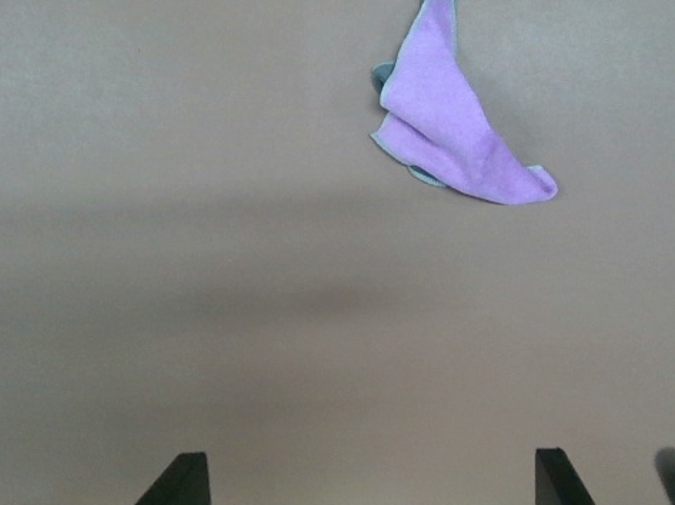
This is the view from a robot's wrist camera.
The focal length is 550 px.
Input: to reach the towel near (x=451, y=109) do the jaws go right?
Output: Yes.
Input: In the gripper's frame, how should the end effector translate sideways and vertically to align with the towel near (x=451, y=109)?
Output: Move the gripper 5.4 centimeters to the right and 15.5 centimeters up.
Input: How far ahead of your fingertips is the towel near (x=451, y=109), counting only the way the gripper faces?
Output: About 37.9 centimeters, forward only.
